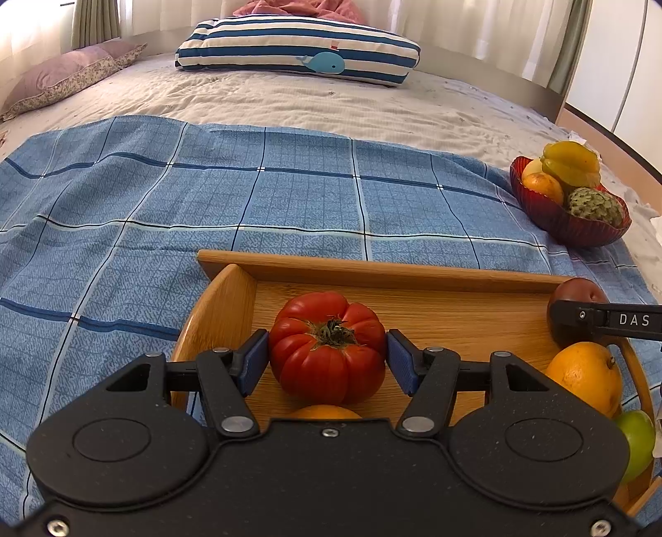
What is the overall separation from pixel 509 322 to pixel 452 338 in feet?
0.203

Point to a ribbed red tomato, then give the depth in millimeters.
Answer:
(327, 345), 132 millimeters

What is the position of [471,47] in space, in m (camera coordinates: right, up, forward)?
(0.652, 0.989, 1.067)

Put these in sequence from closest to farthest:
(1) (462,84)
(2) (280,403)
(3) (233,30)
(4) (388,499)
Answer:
(4) (388,499), (2) (280,403), (3) (233,30), (1) (462,84)

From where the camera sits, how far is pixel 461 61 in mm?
1122

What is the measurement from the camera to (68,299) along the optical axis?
170 millimetres

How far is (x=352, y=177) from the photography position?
34.4cm

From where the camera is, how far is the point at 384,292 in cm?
22.0

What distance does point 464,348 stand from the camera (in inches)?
7.69

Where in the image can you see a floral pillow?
(62, 79)

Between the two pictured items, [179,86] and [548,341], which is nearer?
[548,341]

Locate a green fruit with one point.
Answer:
(637, 434)

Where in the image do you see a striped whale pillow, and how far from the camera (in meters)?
(298, 48), 0.684 meters

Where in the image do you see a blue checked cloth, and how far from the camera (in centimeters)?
(207, 198), 27.3 centimeters

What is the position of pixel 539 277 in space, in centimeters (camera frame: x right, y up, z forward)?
(19.5, -1.5, 24.0)

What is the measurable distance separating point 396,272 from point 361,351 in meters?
0.098

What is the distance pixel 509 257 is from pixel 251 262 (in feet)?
0.808

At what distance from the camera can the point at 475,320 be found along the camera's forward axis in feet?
0.699

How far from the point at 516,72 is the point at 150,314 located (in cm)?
170.5

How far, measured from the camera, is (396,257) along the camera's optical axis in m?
0.254

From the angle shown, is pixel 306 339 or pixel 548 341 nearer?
pixel 306 339

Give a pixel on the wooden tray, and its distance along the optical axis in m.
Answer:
[372,273], 0.215 m

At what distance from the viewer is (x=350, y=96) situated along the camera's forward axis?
0.607 m
